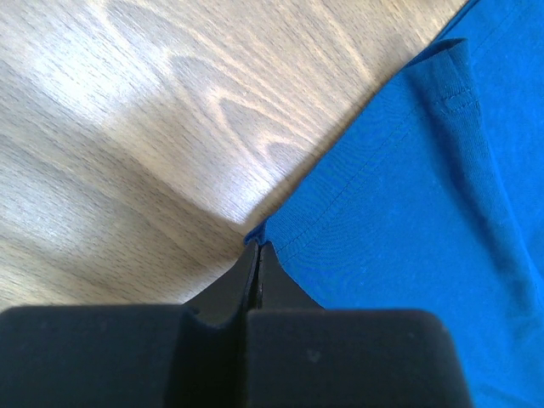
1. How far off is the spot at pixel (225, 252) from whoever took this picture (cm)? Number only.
14.9
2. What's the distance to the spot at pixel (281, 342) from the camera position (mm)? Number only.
31
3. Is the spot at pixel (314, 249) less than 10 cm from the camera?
No
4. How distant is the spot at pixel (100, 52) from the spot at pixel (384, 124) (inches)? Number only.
5.0
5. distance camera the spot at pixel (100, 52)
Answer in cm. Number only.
11.6
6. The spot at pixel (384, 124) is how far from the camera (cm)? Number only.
16.4
